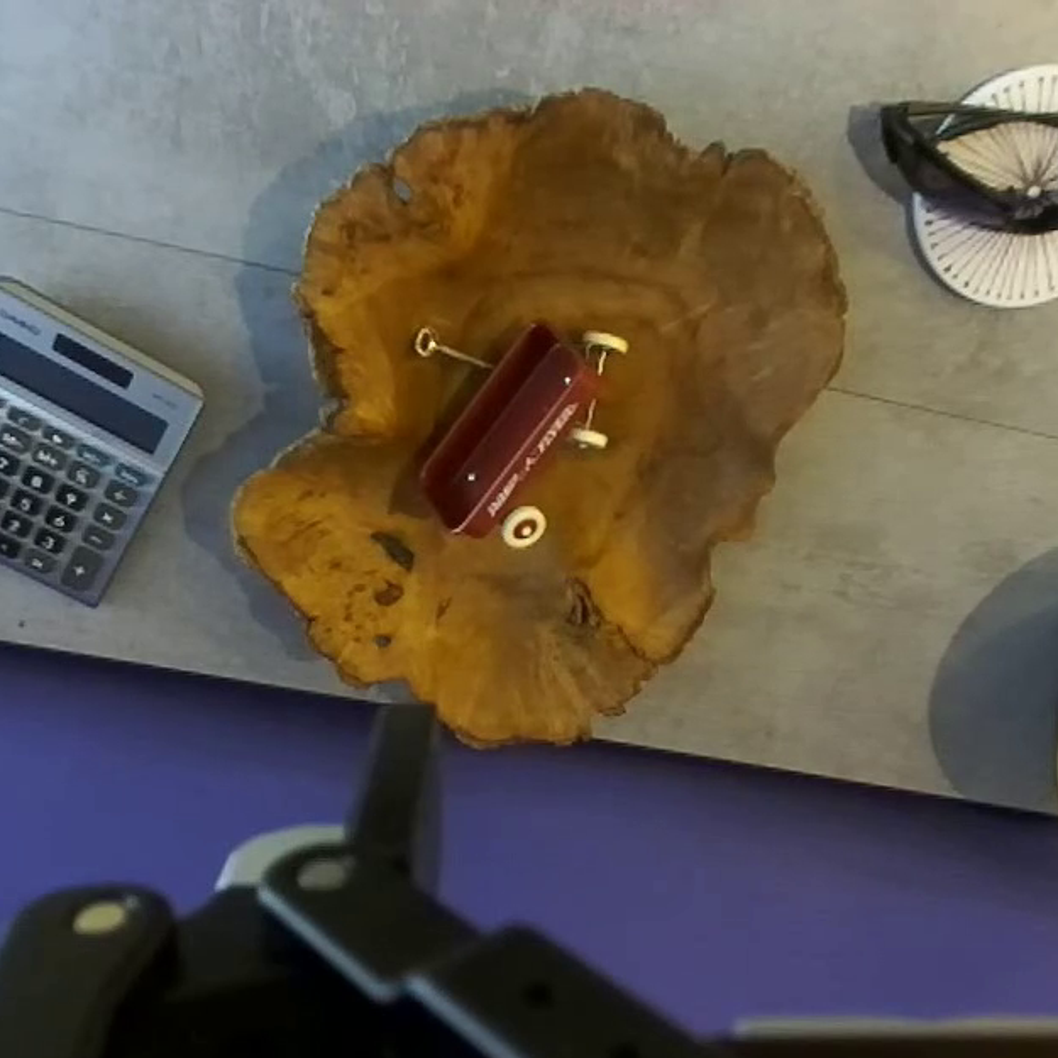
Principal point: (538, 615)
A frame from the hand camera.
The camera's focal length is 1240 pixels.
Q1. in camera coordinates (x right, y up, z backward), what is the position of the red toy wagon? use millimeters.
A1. (-12, 81, -549)

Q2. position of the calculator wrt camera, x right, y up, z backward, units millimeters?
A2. (-229, 80, -585)

